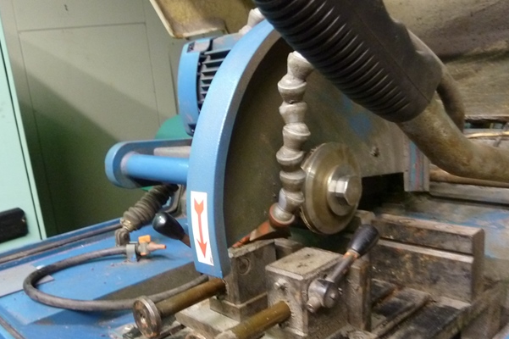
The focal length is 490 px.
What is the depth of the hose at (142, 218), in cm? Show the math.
Edge pixels: (115, 243), (178, 186)
Physical span ~ 15.3 cm
Span in pixels = sqrt((178 - 115)**2 + (243 - 186)**2) = 85 px
Depth = focal length * physical span / span in pixels = 490 * 15.3 / 85 = 88.2 cm
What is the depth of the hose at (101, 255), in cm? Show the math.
Edge pixels: (50, 305), (205, 275)
Physical span ~ 24.1 cm
Span in pixels = sqrt((205 - 50)**2 + (305 - 275)**2) = 158 px
Depth = focal length * physical span / span in pixels = 490 * 24.1 / 158 = 74.7 cm
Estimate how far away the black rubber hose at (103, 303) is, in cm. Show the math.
Edge pixels: (23, 288), (206, 277)
Physical span ~ 28.0 cm
Span in pixels = sqrt((206 - 23)**2 + (288 - 277)**2) = 183 px
Depth = focal length * physical span / span in pixels = 490 * 28.0 / 183 = 75.0 cm
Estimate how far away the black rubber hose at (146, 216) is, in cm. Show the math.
Edge pixels: (115, 243), (178, 186)
Physical span ~ 15.3 cm
Span in pixels = sqrt((178 - 115)**2 + (243 - 186)**2) = 85 px
Depth = focal length * physical span / span in pixels = 490 * 15.3 / 85 = 88.2 cm
